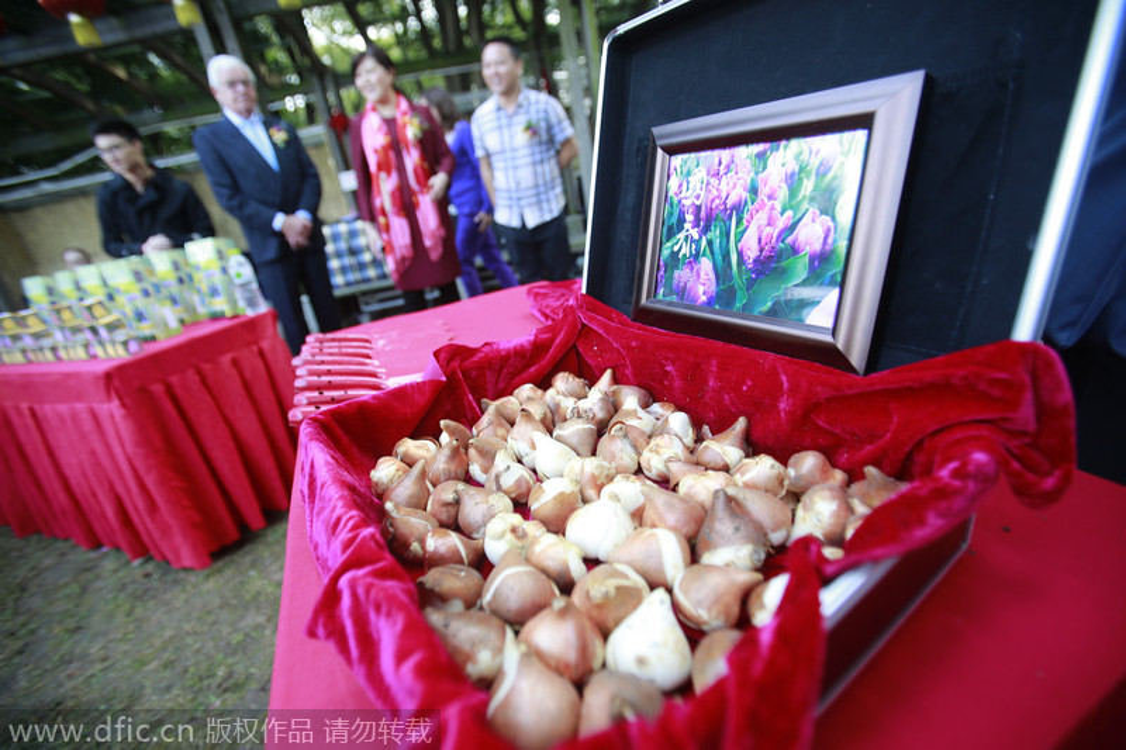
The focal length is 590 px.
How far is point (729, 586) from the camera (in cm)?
88.4
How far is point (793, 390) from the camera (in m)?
1.094
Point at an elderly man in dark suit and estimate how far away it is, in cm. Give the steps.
Pixel: (269, 199)
Edge pixels: (218, 55), (323, 328)
Apparent size = √((323 − 218)² + (328 − 55)²) = 292 px
True size ≈ 125.5 cm
Distance = focal length × true size ÷ apparent size = 590 × 125.5 ÷ 292 = 253.6 cm
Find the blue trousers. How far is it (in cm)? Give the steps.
Pixel: (482, 251)
Edge pixels: (459, 215), (503, 287)
Apparent size = √((503 − 459)² + (287 − 215)²) = 84 px
True size ≈ 50.7 cm
Distance = focal length × true size ÷ apparent size = 590 × 50.7 ÷ 84 = 356.1 cm
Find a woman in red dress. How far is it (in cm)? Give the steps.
Pixel: (403, 185)
Edge pixels: (372, 47), (437, 303)
Apparent size = √((437 − 372)² + (303 − 47)²) = 264 px
True size ≈ 123.7 cm
Distance = focal length × true size ÷ apparent size = 590 × 123.7 ÷ 264 = 276.5 cm
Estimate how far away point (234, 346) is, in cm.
218.1
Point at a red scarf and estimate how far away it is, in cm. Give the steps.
Pixel: (393, 190)
Edge pixels: (396, 92), (404, 272)
Apparent size = √((404 − 396)² + (272 − 92)²) = 180 px
True size ≈ 83.6 cm
Distance = focal length × true size ÷ apparent size = 590 × 83.6 ÷ 180 = 274.0 cm
